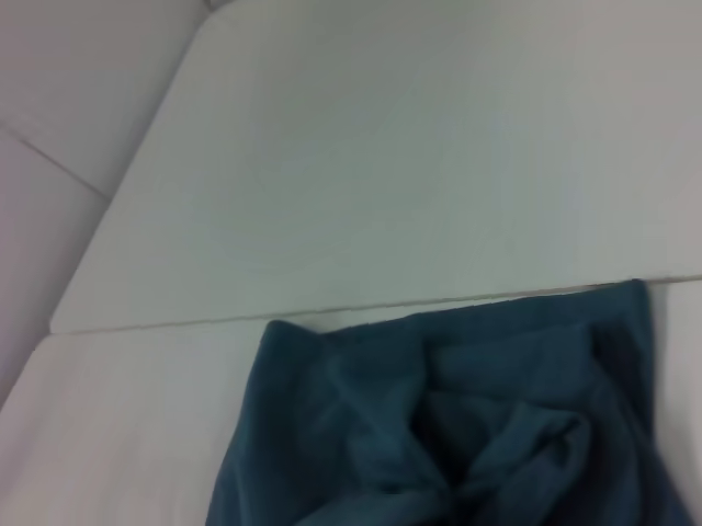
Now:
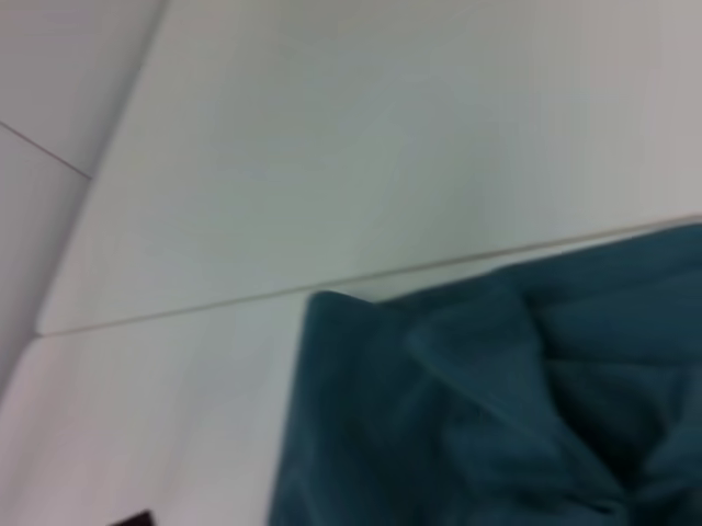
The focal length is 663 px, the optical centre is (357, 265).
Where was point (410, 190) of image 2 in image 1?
[361, 243]
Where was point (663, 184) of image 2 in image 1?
[535, 262]
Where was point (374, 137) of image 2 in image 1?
[341, 194]
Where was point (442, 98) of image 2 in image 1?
[396, 169]
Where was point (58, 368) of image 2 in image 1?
[64, 364]
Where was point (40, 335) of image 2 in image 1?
[51, 333]
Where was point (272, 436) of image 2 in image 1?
[228, 434]
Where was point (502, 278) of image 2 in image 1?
[413, 323]
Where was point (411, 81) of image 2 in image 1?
[376, 151]
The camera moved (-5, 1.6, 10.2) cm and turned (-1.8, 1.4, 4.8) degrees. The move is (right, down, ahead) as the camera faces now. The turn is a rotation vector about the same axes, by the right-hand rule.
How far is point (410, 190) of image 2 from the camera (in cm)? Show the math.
In image 1: (361, 243)
Lens distortion: small
Corrected for the turn = (361, 243) rotated by (1.8, -1.4, -4.8) degrees = (342, 223)
Parallax in x = 342 − 410 = -68 px
Pixels from centre = 342 − 357 = -15 px
Depth = (focal length × move right − pixels from centre × move ahead) / parallax = (663 × (-5) − (-15) × 10.2) / (-68) = (-3315 − (-153)) / (-68) = -3162 / (-68) = 46.5 cm
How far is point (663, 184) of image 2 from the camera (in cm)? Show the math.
In image 1: (535, 262)
Lens distortion: small
Corrected for the turn = (535, 262) rotated by (1.8, -1.4, -4.8) degrees = (516, 227)
Parallax in x = 516 − 663 = -147 px
Pixels from centre = 516 − 357 = 159 px
Depth = (focal length × move right − pixels from centre × move ahead) / parallax = (663 × (-5) − 159 × 10.2) / (-147) = (-3315 − 1621.8) / (-147) = -4936.8 / (-147) = 33.6 cm
